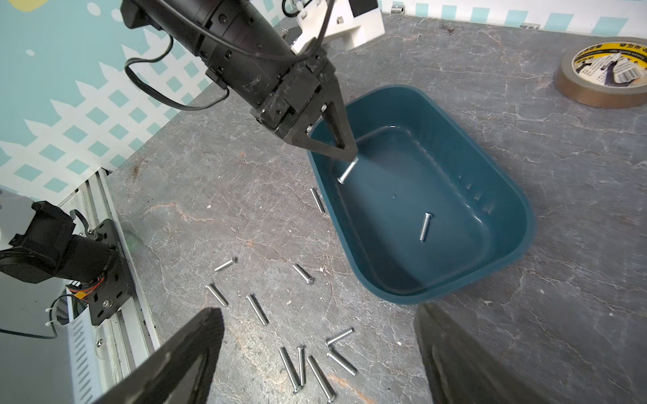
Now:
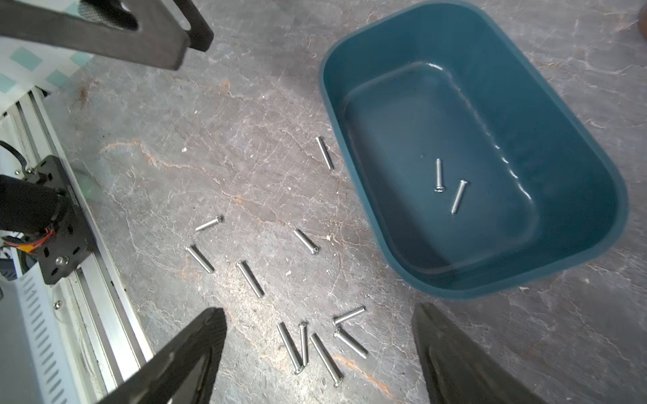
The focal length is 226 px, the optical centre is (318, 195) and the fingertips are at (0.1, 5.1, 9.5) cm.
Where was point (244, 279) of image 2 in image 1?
[252, 310]
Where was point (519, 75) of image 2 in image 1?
[451, 132]
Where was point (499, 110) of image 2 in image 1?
[447, 157]
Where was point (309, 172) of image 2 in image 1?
[306, 217]
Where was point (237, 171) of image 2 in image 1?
[249, 220]
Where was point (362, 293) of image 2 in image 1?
[351, 316]
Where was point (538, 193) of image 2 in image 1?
[487, 219]
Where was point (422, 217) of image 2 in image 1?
[396, 246]
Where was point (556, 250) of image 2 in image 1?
[494, 259]
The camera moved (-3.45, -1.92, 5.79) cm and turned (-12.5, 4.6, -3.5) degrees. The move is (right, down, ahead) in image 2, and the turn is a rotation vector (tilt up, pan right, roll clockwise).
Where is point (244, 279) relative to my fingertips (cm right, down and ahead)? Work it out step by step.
Same point in image 1: (252, 310)
Lens distortion: small, but non-square pixels can throw off triangulation
Depth by eye ≈ 25.0 cm
Right of the camera ≈ -8.2 cm
Down from the camera ≈ 8.6 cm
Offset = (right, down, depth) − fingertips = (-8.2, 8.6, 25.0) − (0.1, 5.1, 9.5) = (-8.3, 3.5, 15.5) cm
Would closing now pinch that exact spot? no
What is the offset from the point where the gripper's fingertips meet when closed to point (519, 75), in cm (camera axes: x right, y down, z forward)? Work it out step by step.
Same point in image 1: (451, 132)
Lens distortion: small
With the camera's turn undone = (451, 132) rotated by (12.5, -4.6, 3.5) degrees = (443, 87)
Parallax in x = 443 − 519 = -76 px
Pixels from centre = 443 − 318 = 125 px
Depth = (focal length × move right − pixels from centre × move ahead) / parallax = (226 × (-3.45) − 125 × 5.79) / (-76) = (-779.7 − 723.75) / (-76) = -1503.45 / (-76) = 19.8 cm
Right of the camera ≈ 17.6 cm
Down from the camera ≈ -9.7 cm
Offset = (right, down, depth) − fingertips = (17.6, -9.7, 19.8) − (0.1, 5.1, 9.5) = (17.5, -14.8, 10.3) cm
Would closing now pinch that exact spot? no
